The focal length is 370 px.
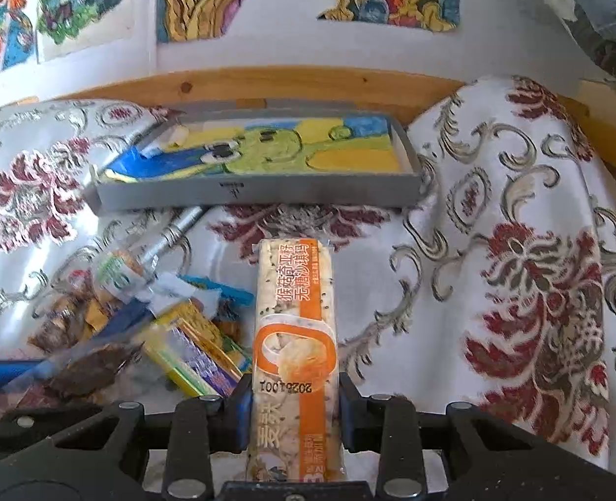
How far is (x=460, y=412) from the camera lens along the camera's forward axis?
0.081 m

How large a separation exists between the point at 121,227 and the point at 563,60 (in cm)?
76.1

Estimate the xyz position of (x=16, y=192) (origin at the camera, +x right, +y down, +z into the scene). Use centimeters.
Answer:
(-36.6, -8.7, 35.5)

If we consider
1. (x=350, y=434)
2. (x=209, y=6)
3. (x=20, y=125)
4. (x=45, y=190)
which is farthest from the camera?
(x=209, y=6)

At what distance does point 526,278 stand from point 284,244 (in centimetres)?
17.5

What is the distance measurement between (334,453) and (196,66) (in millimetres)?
653

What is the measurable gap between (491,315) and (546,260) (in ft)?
0.197

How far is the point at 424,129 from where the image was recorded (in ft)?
1.428

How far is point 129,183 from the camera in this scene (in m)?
0.353

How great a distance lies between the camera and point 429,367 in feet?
0.736

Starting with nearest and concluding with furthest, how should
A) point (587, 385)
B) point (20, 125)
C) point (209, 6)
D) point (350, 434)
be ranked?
point (350, 434)
point (587, 385)
point (20, 125)
point (209, 6)

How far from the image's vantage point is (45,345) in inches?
9.48

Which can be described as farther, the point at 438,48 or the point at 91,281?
the point at 438,48

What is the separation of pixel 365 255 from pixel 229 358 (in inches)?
5.37

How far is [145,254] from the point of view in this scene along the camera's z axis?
0.317 metres

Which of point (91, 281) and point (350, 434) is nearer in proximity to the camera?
point (350, 434)

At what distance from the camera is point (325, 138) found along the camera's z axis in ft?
1.682

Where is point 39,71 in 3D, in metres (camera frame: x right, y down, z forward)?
(-0.576, -0.418, 0.577)

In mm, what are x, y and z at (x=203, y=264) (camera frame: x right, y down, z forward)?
(-93, 11, 318)

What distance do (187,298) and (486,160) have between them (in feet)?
0.971

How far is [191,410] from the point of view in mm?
81

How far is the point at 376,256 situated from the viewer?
0.298m

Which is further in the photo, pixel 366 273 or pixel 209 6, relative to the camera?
pixel 209 6
